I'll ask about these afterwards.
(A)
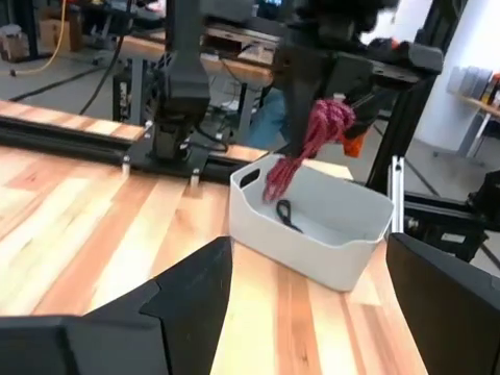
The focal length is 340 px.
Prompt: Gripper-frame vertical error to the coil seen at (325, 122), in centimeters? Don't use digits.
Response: up by two centimetres

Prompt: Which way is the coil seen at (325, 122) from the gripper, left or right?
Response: right

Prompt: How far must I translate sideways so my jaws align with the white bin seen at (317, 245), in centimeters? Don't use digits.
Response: right by three centimetres

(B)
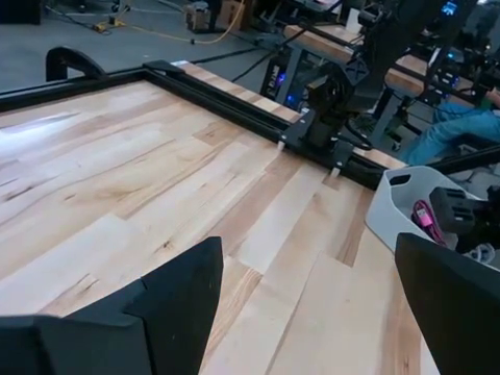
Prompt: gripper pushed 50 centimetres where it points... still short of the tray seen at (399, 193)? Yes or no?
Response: no

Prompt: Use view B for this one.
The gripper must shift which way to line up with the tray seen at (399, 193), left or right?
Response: right

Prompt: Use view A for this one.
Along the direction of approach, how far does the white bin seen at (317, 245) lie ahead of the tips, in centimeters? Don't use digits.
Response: twenty-three centimetres

